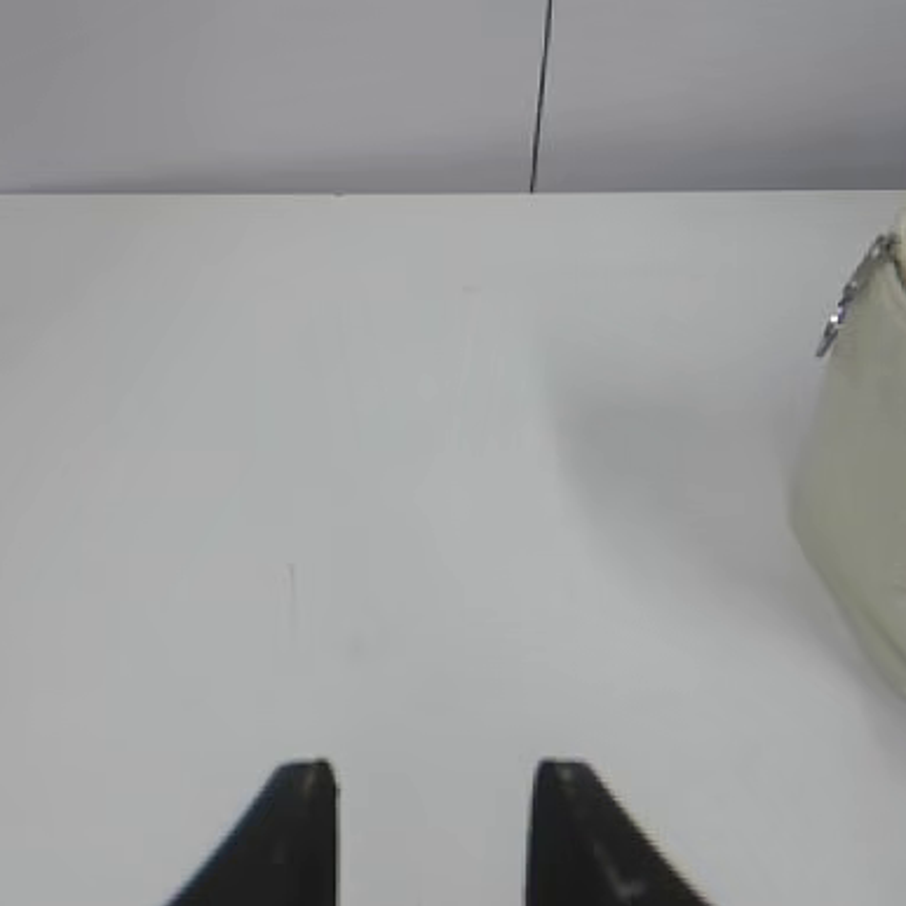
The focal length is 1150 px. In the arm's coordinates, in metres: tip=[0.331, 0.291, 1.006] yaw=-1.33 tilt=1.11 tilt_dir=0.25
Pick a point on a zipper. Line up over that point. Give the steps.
Zipper: at (883, 247)
Where the gripper would land: below the picture
Error right in the picture ~ 0.160 m
Error up in the picture ~ 0.291 m
Picture right, in the arm's axes = (cos(yaw), sin(yaw)) = (cos(-1.33), sin(-1.33)) = (0.238, -0.971)
Picture up, in the arm's axes = (-sin(yaw), cos(yaw)) = (0.971, 0.238)
Move = error right * picture right + error up * picture up = 0.160 * (0.238, -0.971) + 0.291 * (0.971, 0.238) = (0.321, -0.086) m
Target = tip + move = (0.331, 0.291) + (0.321, -0.086) = (0.652, 0.205) m
Length of the move = sqrt(0.321**2 + (-0.086)**2) = 0.332 m
Lined up to begin with (within 0.02 m)? 0.332 >= 0.02, so no
